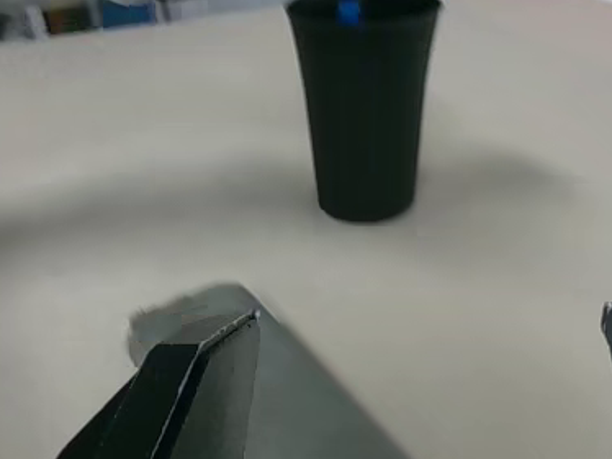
### Can you see whether pixel [310, 341] or pixel [319, 192] is farther from the camera?
Pixel [319, 192] is further away.

### Roughly how far is pixel [244, 325] from pixel [414, 41] in the actual scene? Roughly is fine.
Somewhere around 24 centimetres.

### As seen in the photo, which lies farther from the camera: pixel [359, 192] or pixel [244, 325]?
pixel [359, 192]

### Hey, which is nearer the camera, pixel [257, 289] or pixel [354, 359]?
It's pixel [354, 359].

### Depth to pixel [414, 41], please. Roughly is fine.
Approximately 30 centimetres.

### Give an estimate of the distance between pixel [359, 192] and pixel [257, 289]. Roughly is fine.
It's about 8 centimetres.

### From pixel [354, 359], how far is pixel [319, 192]? Roughly is fine.
About 13 centimetres apart.

